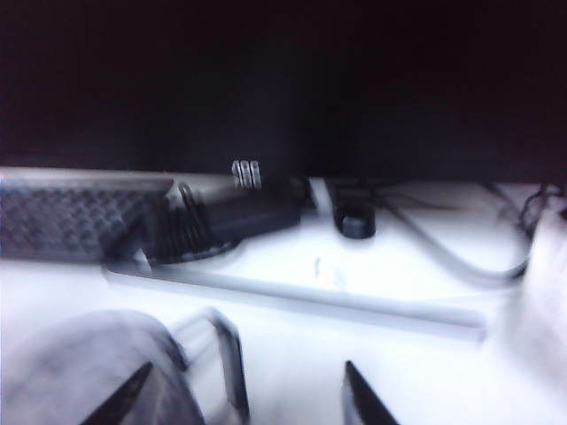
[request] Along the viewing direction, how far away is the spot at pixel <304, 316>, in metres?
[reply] Approx. 0.314 m
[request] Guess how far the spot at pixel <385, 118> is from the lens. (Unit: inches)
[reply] Approx. 10.5 in
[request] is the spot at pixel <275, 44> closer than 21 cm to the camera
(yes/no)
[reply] No
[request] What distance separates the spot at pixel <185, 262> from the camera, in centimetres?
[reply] Approx. 37.5 cm
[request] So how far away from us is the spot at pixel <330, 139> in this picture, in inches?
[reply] Approx. 11.2 in
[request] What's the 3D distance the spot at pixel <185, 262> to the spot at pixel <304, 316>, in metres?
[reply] Approx. 0.129 m
